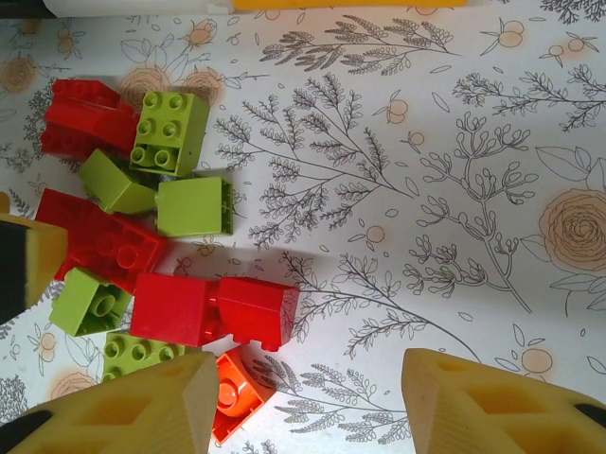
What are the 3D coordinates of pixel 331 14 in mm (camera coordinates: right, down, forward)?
(15, -124, 214)

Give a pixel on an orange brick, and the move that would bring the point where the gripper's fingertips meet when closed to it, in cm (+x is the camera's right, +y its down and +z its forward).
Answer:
[237,392], offset (-3.5, 4.7, 8.8)

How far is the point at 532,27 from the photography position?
0.619 feet

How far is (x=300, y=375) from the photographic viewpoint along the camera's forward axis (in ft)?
0.628

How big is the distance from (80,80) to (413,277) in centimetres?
22.5

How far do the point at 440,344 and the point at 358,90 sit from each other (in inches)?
5.53

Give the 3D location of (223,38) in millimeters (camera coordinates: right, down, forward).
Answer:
(-51, -117, 228)

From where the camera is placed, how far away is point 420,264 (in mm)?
186

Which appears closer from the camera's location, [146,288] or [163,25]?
[146,288]

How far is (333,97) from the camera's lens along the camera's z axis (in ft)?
0.680

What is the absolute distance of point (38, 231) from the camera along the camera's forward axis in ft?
0.483

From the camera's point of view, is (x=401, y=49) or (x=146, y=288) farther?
(x=401, y=49)

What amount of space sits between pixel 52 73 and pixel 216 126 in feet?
0.447

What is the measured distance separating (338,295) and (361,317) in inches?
0.62

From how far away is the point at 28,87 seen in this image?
258 mm

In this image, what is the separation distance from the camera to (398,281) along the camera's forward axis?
187mm

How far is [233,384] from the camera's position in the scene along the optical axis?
0.599 ft
